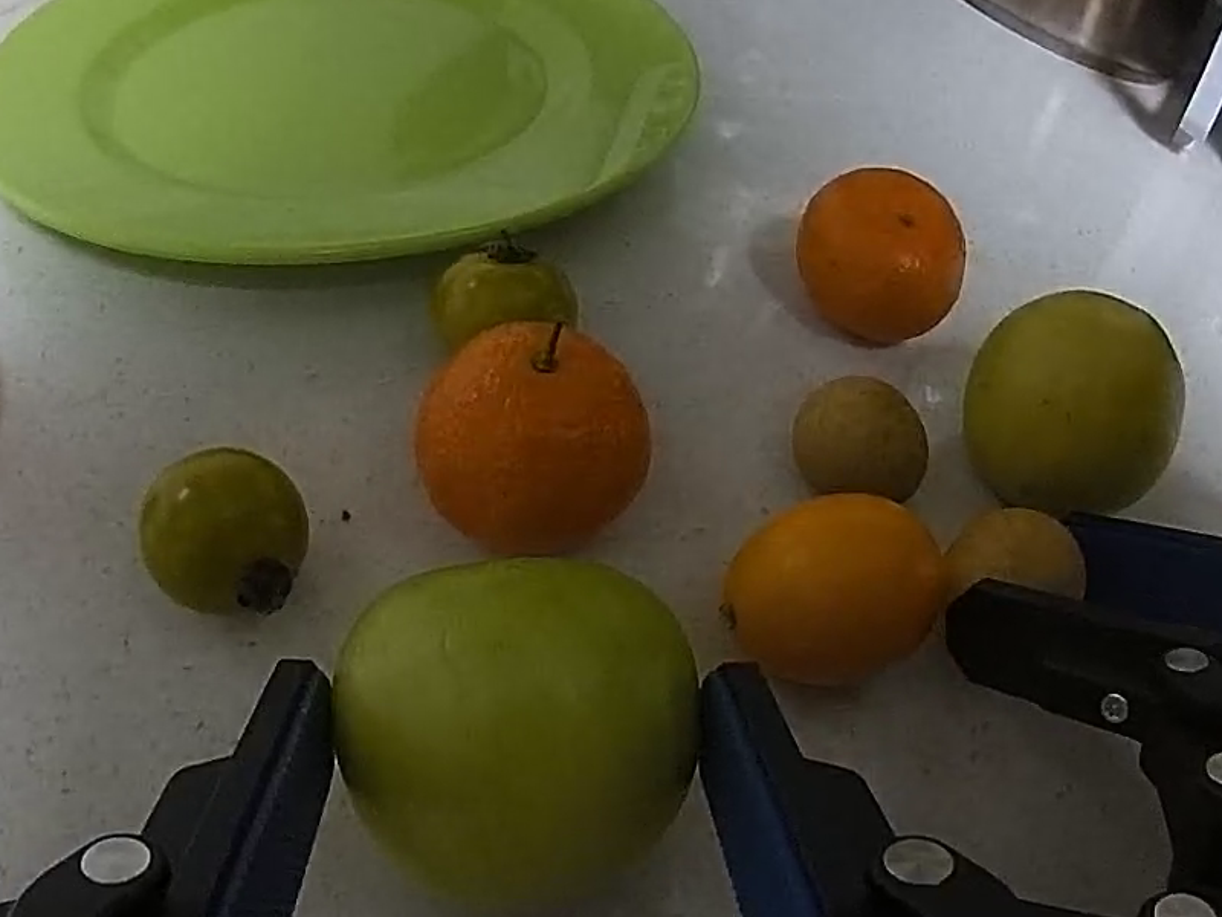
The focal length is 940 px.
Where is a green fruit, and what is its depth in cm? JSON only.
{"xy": [512, 706], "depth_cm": 10.2}
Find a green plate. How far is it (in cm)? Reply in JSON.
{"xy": [316, 86], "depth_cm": 26.4}
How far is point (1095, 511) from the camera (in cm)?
16.8
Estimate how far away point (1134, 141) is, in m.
0.33
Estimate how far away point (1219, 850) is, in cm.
7.7
